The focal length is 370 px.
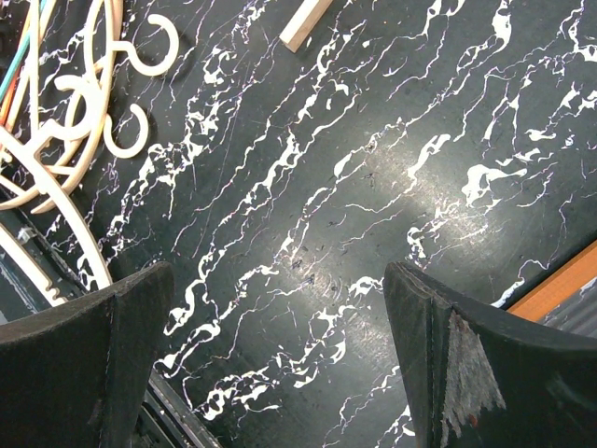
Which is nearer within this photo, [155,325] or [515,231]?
[155,325]

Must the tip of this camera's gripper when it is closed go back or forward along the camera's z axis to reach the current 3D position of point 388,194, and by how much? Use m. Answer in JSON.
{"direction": "forward", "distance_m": 0.216}

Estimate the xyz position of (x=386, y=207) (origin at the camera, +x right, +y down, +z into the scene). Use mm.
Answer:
(87, -20, 366)

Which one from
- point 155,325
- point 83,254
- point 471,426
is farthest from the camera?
point 83,254

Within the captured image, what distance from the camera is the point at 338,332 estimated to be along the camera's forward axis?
38.7 cm

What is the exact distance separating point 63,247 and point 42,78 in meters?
0.227

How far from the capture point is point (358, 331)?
380 mm

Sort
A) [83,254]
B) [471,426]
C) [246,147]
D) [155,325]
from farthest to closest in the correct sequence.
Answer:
[83,254]
[246,147]
[155,325]
[471,426]

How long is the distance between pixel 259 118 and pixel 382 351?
10.96 inches

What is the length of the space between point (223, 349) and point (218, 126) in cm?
25.7

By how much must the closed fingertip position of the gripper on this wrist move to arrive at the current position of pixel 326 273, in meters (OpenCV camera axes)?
(0.036, 0.032, 0.238)

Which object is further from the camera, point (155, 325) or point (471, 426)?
point (155, 325)

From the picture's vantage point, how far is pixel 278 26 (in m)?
0.388

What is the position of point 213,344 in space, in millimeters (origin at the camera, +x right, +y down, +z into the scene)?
(-101, 138, 431)

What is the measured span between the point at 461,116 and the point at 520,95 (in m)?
0.052

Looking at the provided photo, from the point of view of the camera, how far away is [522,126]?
0.328m

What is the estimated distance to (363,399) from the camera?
1.255ft

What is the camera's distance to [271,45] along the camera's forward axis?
0.391 metres

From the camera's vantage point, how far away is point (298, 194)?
392 millimetres

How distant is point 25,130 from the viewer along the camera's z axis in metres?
0.498

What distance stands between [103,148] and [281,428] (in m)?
0.402

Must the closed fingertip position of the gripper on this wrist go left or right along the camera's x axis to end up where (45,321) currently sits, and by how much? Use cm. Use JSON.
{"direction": "left", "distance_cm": 5.0}

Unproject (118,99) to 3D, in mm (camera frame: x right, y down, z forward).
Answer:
(-225, -159, 452)

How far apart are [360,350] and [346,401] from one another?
59 millimetres

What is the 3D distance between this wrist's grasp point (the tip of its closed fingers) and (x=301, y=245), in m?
0.244

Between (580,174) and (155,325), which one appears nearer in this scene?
(155,325)

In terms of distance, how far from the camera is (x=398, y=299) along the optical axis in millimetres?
131
